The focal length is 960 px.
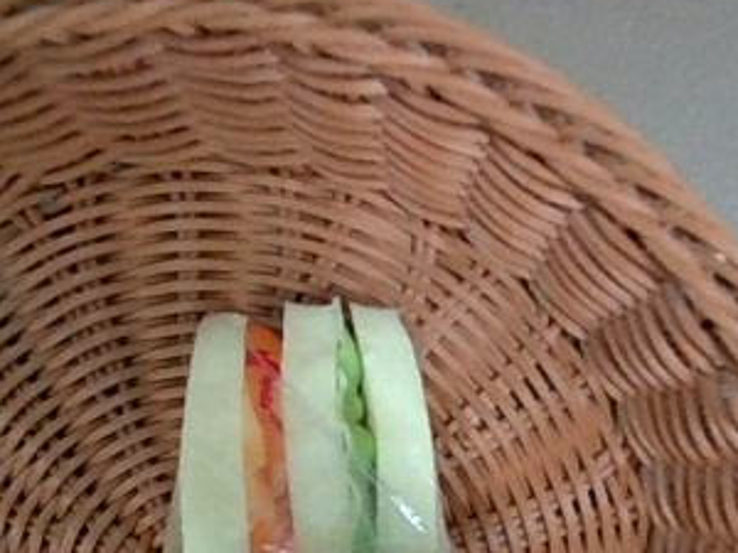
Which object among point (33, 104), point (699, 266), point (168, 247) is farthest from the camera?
point (168, 247)

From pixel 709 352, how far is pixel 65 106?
144 millimetres

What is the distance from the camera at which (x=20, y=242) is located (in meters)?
0.23

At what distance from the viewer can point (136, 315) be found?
232mm

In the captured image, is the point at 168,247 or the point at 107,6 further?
the point at 168,247

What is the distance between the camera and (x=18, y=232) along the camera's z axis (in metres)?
0.23

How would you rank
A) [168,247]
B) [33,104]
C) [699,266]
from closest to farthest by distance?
[699,266] → [33,104] → [168,247]

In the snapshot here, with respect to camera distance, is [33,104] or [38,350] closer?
[33,104]

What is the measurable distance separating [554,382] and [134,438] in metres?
0.10

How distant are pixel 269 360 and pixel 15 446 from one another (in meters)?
0.07

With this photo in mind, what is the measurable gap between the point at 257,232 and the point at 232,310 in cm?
2.0

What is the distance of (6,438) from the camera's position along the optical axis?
236 millimetres

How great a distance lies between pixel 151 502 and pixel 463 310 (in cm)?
8.9

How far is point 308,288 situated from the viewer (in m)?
0.23

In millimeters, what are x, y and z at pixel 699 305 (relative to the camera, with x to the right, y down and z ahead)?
(65, 6, 183)

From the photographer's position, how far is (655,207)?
0.18m

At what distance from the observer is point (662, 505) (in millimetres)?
222

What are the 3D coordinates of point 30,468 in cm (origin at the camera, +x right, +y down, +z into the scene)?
(-8.2, 4.7, 23.6)

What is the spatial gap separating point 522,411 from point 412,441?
43 millimetres

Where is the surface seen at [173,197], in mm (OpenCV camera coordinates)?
(-46, -18, 231)

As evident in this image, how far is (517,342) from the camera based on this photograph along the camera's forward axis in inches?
8.92

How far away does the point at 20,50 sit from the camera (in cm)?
19.4

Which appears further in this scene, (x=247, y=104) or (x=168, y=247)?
(x=168, y=247)
